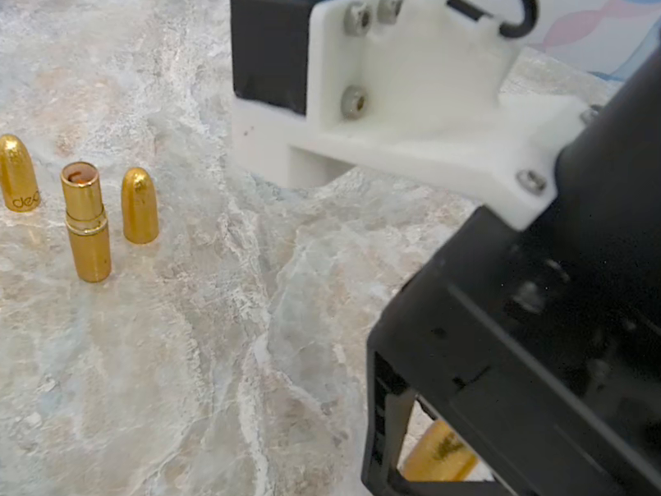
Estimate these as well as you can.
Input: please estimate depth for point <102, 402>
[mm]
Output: 232mm
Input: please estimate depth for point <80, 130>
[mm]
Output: 355mm
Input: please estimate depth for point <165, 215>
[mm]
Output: 320mm
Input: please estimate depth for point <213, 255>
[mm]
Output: 307mm
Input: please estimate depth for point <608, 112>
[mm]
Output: 110mm
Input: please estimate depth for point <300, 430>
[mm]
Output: 247mm
